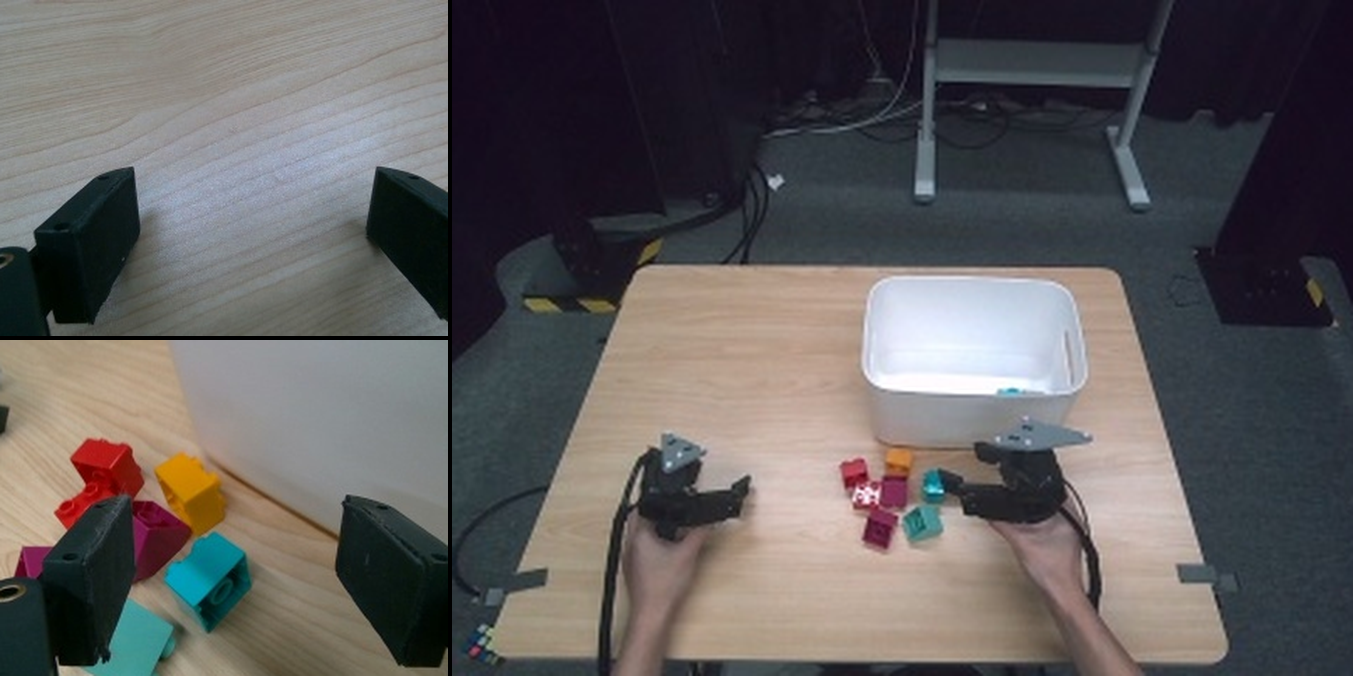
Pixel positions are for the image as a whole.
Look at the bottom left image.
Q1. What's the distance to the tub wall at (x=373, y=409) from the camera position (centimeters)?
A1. 10.9 centimeters

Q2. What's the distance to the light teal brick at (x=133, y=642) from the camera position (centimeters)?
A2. 14.5 centimeters

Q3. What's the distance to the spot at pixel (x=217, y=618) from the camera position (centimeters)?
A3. 16.5 centimeters

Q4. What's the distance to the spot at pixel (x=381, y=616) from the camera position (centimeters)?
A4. 8.6 centimeters

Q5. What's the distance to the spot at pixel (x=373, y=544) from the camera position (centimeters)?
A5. 8.9 centimeters

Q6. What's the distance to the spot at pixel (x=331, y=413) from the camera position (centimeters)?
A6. 12.2 centimeters

